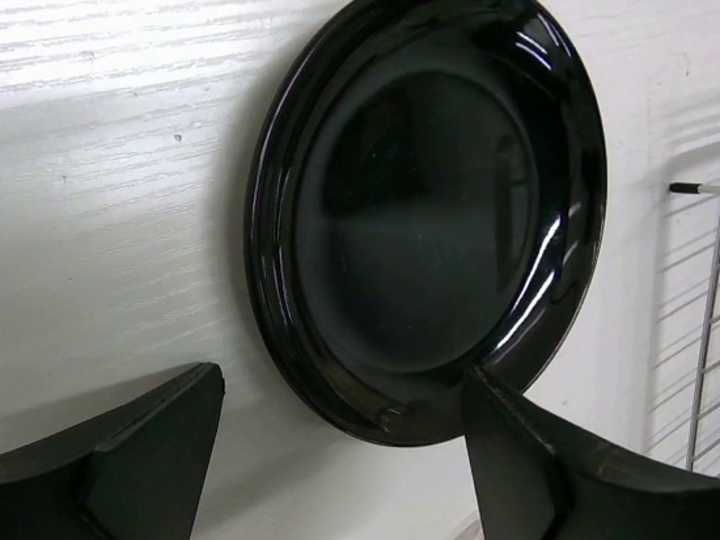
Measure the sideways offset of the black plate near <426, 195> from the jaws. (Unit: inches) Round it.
1 inch to the right
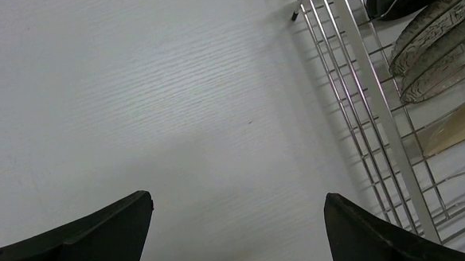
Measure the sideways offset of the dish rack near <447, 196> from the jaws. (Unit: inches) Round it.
9 inches to the right
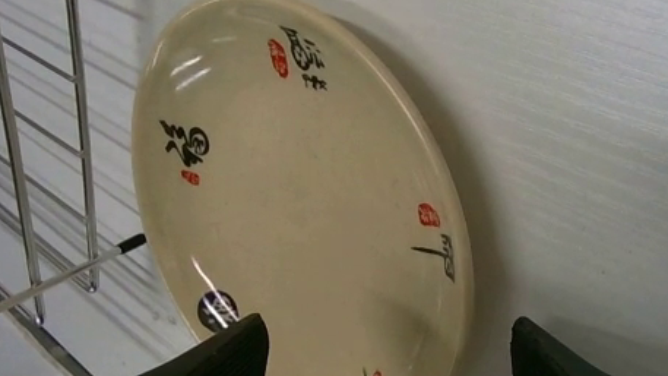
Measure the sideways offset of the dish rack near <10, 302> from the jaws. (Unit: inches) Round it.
6 inches to the left
